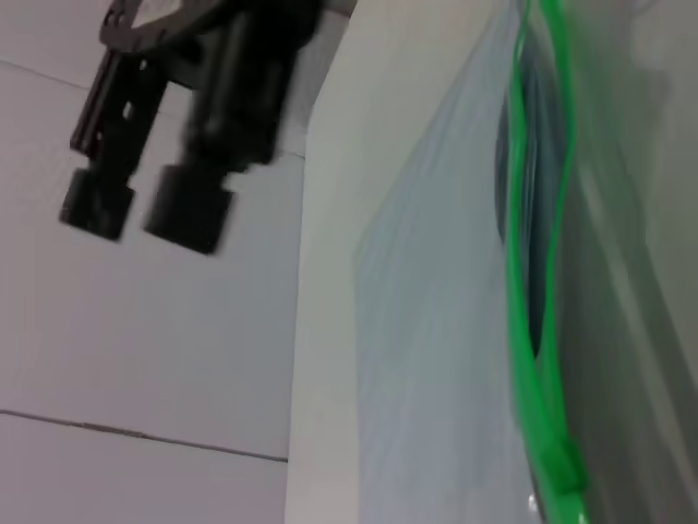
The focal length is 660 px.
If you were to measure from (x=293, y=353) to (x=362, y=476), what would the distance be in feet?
0.767

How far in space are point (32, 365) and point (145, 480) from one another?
0.445 ft

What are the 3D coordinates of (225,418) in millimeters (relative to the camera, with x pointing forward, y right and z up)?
(581, -102, -134)

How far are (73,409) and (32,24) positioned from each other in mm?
460

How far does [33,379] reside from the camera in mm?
550

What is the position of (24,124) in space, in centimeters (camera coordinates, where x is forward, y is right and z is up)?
(68.3, -32.3, 14.2)

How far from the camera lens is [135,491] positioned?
0.528 meters

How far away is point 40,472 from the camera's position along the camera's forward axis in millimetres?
515

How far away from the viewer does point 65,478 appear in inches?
20.38

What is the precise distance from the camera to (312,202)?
725mm

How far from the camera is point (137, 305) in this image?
24.22 inches

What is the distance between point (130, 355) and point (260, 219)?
20.8 centimetres

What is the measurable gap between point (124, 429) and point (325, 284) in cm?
20.7

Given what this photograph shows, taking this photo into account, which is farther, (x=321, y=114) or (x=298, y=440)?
(x=321, y=114)

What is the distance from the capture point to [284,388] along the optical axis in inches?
24.24

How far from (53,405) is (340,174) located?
321 mm

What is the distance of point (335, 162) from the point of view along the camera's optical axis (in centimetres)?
66.9

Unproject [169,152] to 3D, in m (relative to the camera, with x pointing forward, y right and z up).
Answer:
(0.726, -0.187, 0.123)

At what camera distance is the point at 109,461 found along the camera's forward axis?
0.535 m

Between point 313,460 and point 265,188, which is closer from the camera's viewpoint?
point 313,460
